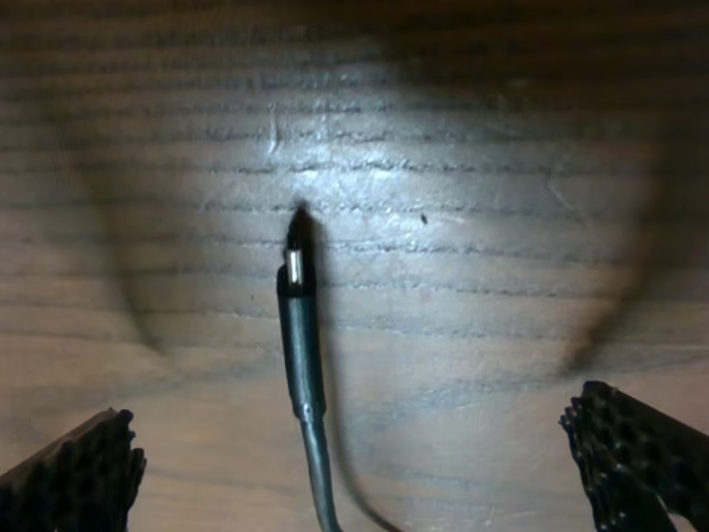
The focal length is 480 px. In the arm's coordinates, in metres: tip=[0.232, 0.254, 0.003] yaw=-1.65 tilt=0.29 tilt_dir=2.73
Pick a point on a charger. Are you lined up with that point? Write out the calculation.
Charger: pixel (302, 355)
Where the gripper would land: (340, 374)
Offset right in the image ~ -0.005 m
Offset up in the image ~ 0.023 m
Image right, in the arm's axes = (cos(yaw), sin(yaw)) = (cos(-1.65), sin(-1.65)) = (-0.079, -0.997)
Image up, in the arm's axes = (-sin(yaw), cos(yaw)) = (0.997, -0.079)
Move = offset right * image right + offset up * image up = -0.005 * (-0.079, -0.997) + 0.023 * (0.997, -0.079) = (0.023, 0.003) m
New position = tip + move = (0.232, 0.254) + (0.023, 0.003) = (0.255, 0.257) m
Length of the move = sqrt(0.023**2 + 0.003**2) = 0.023 m
Lined up (within 0.02 m)? 0.023 >= 0.02, so no
